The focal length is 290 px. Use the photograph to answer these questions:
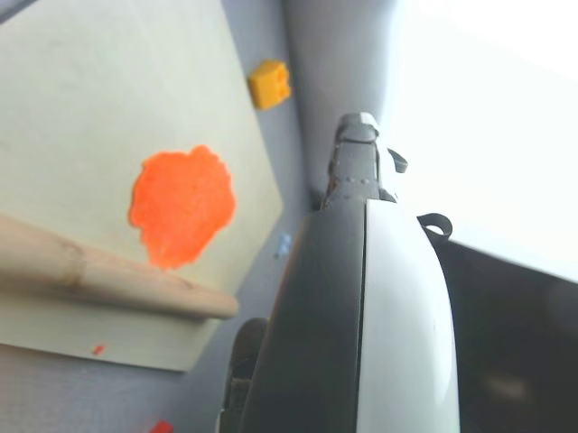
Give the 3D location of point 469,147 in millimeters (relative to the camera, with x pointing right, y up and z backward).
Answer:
(181, 92, -333)

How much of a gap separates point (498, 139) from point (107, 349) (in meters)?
0.407

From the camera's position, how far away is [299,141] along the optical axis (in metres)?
0.396

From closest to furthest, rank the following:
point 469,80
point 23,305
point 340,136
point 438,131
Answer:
point 340,136 < point 23,305 < point 469,80 < point 438,131

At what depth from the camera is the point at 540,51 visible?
232mm

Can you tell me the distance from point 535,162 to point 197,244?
36.6cm

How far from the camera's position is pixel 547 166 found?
31.8 centimetres

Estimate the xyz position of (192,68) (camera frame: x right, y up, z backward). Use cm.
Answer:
(-7.8, 10.4, -18.7)

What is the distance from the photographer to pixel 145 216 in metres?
0.195

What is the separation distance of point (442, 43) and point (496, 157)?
151 mm

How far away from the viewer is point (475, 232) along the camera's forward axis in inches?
18.14

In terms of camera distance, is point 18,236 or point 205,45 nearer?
point 18,236

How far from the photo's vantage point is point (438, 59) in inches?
10.40

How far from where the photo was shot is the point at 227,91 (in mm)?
224

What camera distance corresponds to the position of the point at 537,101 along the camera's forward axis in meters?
0.265

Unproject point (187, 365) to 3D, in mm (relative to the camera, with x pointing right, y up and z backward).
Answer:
(-135, -150, -312)

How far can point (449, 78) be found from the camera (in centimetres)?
27.6

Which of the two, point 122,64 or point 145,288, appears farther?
point 145,288

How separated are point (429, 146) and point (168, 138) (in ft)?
0.946

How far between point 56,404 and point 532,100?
17.78 inches

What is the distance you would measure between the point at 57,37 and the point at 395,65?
0.257 m

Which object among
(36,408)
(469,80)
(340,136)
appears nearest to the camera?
(340,136)

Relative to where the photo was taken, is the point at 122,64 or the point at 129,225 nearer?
the point at 122,64
